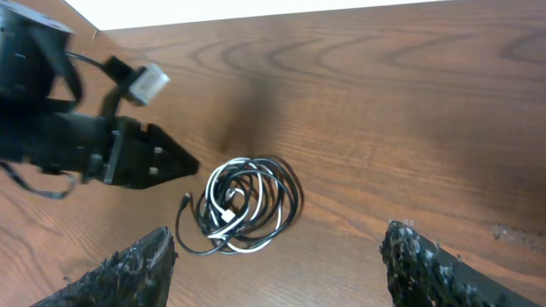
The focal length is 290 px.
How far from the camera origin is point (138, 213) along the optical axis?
47.5 cm

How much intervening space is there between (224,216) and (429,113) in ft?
0.947

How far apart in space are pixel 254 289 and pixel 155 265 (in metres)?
0.287

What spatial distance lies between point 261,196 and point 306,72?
21.1cm

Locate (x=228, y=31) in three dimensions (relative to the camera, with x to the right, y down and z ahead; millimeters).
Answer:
(-93, -256, 590)

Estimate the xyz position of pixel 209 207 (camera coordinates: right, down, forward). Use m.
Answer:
(-0.087, 0.075, 0.394)

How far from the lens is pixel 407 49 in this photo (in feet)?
1.280

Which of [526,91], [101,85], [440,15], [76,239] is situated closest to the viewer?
[526,91]

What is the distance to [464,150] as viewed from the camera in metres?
0.307

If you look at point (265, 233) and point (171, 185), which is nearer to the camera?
point (265, 233)

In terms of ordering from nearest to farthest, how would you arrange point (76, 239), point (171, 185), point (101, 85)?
point (171, 185)
point (76, 239)
point (101, 85)

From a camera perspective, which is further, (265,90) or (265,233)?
(265,90)

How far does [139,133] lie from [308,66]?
0.285 m

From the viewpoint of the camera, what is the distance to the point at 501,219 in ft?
0.881

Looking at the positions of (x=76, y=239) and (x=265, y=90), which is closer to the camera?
(x=265, y=90)

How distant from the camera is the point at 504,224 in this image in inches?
10.48

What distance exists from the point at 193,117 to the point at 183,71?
14.0 cm

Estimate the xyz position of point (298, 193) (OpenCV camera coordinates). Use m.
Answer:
(0.033, 0.051, 0.368)

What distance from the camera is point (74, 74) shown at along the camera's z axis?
0.238 meters

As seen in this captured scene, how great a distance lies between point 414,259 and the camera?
7.7 centimetres

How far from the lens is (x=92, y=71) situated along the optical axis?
31.26 inches

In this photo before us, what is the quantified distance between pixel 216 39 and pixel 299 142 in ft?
1.102

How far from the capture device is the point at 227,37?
583 millimetres
